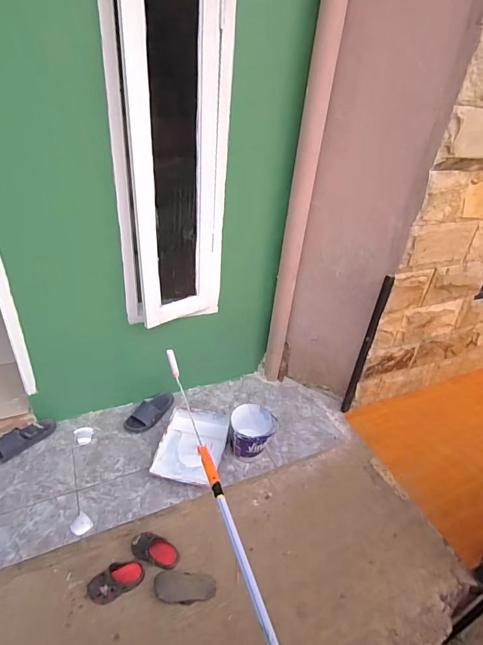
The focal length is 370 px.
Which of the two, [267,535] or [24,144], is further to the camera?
[267,535]

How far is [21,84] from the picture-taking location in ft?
3.748

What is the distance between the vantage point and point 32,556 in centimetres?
122.2

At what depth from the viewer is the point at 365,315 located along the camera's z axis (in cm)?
166.3

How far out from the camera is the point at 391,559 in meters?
1.343

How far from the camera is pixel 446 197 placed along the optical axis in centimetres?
138.4

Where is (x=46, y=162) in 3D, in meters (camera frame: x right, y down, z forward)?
(-0.667, -0.547, 1.276)

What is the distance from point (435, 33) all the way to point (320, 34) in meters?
0.361

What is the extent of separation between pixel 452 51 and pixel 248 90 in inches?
26.05

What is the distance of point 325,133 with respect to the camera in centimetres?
143.1

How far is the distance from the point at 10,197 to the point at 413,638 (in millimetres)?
1893

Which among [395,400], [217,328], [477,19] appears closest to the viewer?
[477,19]

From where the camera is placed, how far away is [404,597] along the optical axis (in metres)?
1.245

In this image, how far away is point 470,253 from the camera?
1631 millimetres

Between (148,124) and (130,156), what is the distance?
113 millimetres

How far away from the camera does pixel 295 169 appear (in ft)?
4.965

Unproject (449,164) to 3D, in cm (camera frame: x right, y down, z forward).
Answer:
(72.5, -55.1, 130.0)

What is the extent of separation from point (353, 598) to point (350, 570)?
3.24 inches

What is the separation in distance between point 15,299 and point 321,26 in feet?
4.673

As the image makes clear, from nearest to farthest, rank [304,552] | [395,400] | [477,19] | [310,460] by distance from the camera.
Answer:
[477,19] → [304,552] → [310,460] → [395,400]

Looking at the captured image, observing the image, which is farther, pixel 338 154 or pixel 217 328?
pixel 217 328

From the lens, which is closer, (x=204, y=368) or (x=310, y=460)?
(x=310, y=460)

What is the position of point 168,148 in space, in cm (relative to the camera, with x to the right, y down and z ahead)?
(-25.0, -59.1, 127.0)
